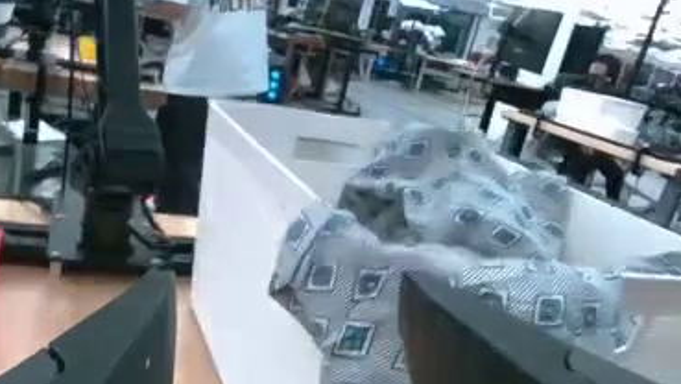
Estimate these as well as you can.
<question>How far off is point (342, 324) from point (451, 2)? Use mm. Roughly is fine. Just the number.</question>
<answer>5648</answer>
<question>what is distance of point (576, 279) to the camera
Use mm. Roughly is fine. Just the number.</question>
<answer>325</answer>
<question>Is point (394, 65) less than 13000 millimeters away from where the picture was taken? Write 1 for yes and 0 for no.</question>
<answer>1</answer>
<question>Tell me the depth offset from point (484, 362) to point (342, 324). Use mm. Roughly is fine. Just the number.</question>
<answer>221</answer>
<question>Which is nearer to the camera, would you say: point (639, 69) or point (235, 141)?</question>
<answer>point (235, 141)</answer>
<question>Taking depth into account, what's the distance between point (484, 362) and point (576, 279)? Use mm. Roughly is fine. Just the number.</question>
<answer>265</answer>
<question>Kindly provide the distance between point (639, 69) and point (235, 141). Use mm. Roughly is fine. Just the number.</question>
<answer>4309</answer>
